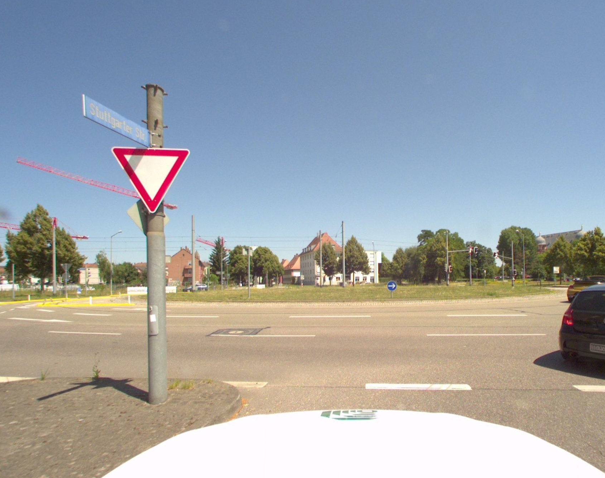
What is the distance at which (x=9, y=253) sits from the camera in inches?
2344

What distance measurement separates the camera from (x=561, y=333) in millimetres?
5150

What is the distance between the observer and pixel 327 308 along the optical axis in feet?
52.7

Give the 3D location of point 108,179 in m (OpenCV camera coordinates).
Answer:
(-2.15, -0.62, 4.33)

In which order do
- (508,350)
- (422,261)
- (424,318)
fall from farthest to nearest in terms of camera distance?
(422,261)
(424,318)
(508,350)

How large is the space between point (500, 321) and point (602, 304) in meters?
5.52

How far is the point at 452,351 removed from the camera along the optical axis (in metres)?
6.40

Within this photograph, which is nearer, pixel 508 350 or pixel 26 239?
pixel 508 350

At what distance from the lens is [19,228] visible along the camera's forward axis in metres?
63.5

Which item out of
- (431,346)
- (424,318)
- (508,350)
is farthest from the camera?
(424,318)

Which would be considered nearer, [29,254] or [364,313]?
[364,313]

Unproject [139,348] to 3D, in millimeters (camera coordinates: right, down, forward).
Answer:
(-3673, 2498, 8245)

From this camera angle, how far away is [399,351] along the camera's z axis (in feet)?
21.8

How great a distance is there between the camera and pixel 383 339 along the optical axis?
804 cm

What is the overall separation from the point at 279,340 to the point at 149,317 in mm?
8783

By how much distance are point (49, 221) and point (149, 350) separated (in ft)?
226

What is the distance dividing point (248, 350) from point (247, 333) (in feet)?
7.27

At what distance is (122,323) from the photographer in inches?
521

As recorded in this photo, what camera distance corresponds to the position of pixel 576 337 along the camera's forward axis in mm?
4883

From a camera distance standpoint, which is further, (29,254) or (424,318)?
(29,254)

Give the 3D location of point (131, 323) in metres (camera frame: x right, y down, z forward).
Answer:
(-6.11, 3.08, 13.26)

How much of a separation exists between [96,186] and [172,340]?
588 cm

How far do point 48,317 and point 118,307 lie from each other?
14.2 ft
